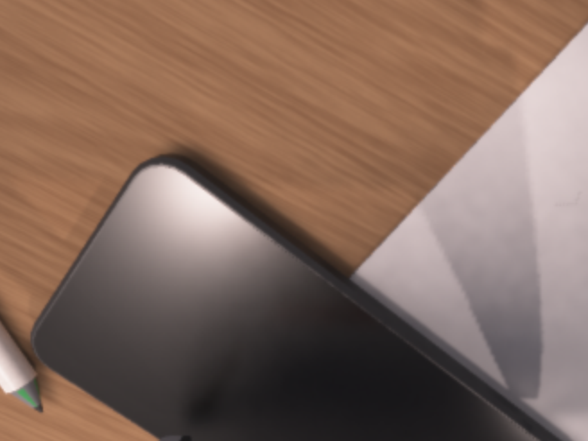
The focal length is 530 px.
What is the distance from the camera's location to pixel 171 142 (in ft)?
0.448

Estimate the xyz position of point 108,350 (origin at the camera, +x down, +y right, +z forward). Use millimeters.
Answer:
(35, -49, 145)

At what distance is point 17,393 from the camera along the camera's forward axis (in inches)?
6.15

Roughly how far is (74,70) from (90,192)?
29 millimetres

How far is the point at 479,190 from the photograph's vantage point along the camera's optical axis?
0.126m

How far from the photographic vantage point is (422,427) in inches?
5.41

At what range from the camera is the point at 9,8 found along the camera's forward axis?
134 mm

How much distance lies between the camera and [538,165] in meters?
0.122

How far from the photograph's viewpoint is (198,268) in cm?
13.5

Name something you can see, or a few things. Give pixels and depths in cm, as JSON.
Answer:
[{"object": "phone", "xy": [296, 386], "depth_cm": 14.0}]

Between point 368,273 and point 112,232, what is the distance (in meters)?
0.064

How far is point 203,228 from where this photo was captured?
13.1cm

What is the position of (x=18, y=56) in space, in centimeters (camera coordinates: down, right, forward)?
(-3.8, -6.4, 13.7)
